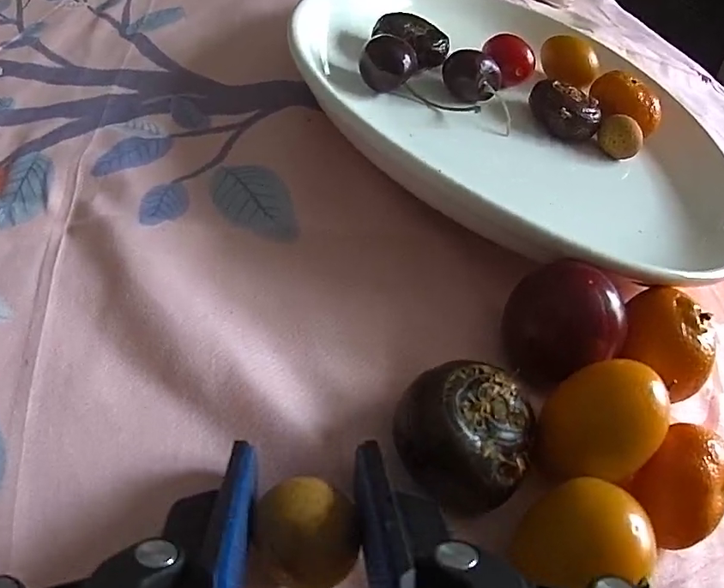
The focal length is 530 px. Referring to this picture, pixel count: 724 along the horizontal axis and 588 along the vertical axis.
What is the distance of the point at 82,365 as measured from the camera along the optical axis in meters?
0.129

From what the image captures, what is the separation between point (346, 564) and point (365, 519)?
0.47 inches

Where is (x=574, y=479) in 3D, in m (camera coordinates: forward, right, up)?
(0.114, 0.052, -0.043)

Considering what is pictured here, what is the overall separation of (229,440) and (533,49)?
31.7cm

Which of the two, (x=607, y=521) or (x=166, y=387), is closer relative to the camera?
(x=607, y=521)

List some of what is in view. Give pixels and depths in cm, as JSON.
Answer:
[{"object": "plum", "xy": [563, 319], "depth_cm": 14.4}, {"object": "dark chestnut-like fruit", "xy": [465, 435], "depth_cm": 11.9}, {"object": "small yellow-brown round fruit", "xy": [307, 532], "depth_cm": 10.0}]

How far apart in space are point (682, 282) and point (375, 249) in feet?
0.362

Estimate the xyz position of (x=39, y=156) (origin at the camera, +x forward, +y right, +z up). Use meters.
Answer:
(0.178, -0.127, 0.057)

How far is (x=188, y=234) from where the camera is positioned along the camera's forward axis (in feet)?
0.544

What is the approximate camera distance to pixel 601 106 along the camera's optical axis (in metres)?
0.267

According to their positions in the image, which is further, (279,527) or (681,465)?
(681,465)

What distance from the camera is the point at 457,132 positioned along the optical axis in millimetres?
232

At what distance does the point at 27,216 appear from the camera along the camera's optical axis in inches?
6.19

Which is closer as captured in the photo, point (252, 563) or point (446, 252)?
point (252, 563)

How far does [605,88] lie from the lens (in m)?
0.262

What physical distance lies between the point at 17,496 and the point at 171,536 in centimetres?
5.5

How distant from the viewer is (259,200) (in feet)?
0.599

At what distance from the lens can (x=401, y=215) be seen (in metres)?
0.193
